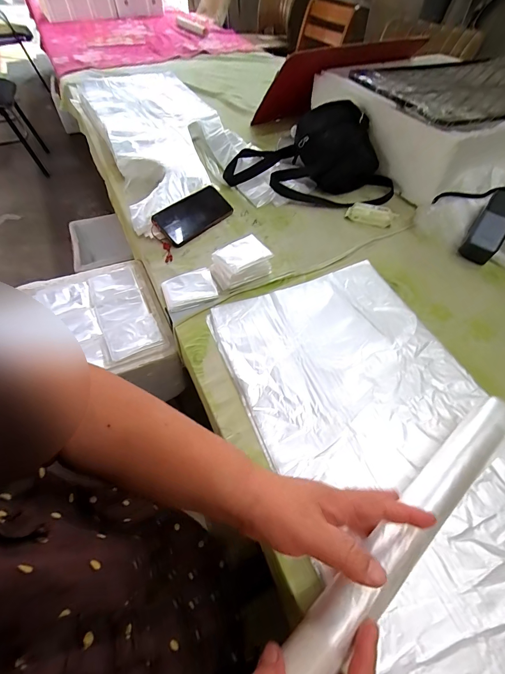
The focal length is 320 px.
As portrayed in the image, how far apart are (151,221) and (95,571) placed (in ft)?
1.873

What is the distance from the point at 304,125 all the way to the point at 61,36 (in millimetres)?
1637

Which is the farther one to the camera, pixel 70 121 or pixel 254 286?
pixel 70 121

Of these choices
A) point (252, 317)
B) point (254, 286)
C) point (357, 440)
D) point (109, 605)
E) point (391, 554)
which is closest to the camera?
point (109, 605)

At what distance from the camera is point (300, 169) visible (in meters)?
0.711

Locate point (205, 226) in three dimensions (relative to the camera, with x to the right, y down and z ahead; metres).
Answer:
(-0.097, -0.229, 0.668)

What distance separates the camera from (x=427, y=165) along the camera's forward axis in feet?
2.050

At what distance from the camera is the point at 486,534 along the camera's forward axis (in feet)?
1.119

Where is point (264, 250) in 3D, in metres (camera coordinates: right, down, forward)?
(0.021, -0.148, 0.551)

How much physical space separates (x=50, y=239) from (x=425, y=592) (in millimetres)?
1998

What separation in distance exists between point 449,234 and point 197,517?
65.9 cm

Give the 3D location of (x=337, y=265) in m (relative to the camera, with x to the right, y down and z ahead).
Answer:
(0.157, -0.132, 0.592)

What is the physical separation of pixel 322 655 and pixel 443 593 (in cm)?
14.2

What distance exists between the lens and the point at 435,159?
60.8 cm

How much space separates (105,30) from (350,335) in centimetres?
228.2

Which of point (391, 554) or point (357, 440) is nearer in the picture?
point (391, 554)

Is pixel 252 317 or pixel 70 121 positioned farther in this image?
pixel 70 121

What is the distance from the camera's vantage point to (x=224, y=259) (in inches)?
21.32

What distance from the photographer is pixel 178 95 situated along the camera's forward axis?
996mm

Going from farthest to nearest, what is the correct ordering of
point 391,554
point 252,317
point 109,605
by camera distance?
point 252,317 → point 391,554 → point 109,605

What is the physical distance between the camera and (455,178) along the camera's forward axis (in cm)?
62.8

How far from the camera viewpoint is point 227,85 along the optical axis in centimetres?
120.5

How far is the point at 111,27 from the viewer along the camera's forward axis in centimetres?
172.2
